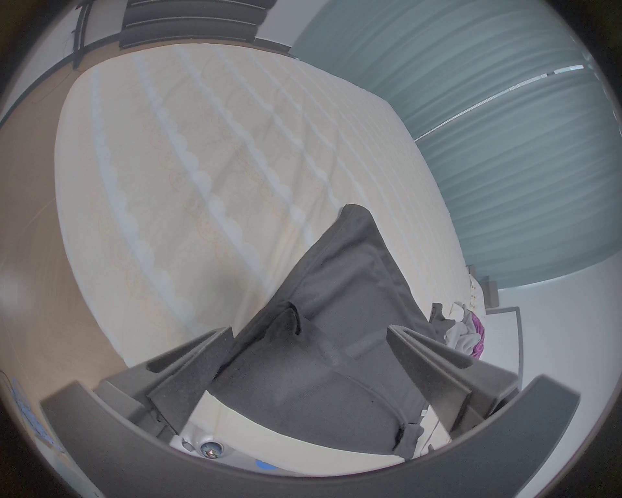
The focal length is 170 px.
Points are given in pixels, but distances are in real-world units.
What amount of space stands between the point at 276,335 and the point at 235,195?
14.2 cm

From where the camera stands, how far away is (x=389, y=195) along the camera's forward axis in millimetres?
366

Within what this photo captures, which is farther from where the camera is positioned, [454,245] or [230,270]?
[454,245]

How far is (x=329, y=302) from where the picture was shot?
0.191 meters

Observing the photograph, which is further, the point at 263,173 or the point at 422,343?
the point at 263,173

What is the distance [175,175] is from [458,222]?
1.815 metres

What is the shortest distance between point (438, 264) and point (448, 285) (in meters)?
0.148

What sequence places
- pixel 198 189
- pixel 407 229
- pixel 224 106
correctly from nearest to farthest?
1. pixel 198 189
2. pixel 224 106
3. pixel 407 229

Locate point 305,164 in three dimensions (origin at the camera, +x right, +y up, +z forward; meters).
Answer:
(-0.007, 0.120, 0.226)

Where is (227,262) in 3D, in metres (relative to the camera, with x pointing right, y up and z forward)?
(-0.076, -0.013, 0.144)

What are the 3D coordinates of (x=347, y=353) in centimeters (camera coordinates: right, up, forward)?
(4.7, -13.4, 19.1)

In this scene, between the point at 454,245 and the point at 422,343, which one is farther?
the point at 454,245

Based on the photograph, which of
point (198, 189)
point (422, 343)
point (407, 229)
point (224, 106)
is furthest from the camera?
point (407, 229)

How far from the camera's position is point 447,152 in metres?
0.974

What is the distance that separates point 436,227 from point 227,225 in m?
0.761

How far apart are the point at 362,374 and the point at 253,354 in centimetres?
16.6

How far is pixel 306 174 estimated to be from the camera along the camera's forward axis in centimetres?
22.3

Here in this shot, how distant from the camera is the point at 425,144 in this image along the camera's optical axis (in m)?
1.054

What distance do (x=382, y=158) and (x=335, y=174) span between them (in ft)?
0.817

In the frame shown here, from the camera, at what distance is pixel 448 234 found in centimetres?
75.2

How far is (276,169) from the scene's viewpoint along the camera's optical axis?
19.5 cm

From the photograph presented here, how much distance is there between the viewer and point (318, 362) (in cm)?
16.2

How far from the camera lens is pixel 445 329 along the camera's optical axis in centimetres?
40.4
